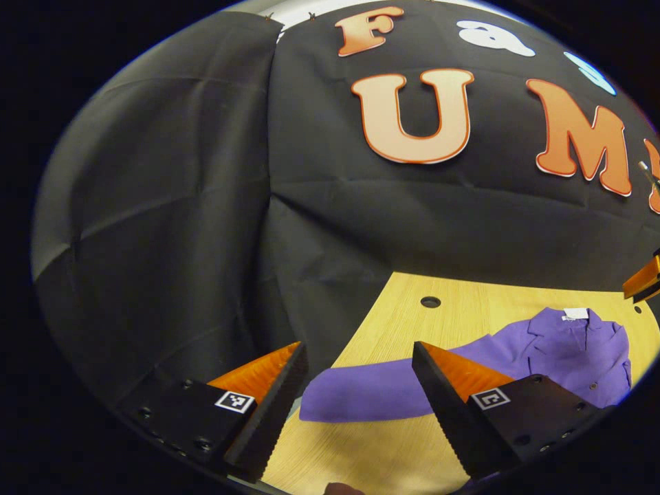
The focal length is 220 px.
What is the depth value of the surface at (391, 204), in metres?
0.635
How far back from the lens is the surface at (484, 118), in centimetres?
36.6
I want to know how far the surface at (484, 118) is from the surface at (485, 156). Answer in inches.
4.9
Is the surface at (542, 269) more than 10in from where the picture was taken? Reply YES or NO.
YES
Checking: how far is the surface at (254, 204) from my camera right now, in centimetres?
73.4
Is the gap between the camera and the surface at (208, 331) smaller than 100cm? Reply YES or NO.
YES
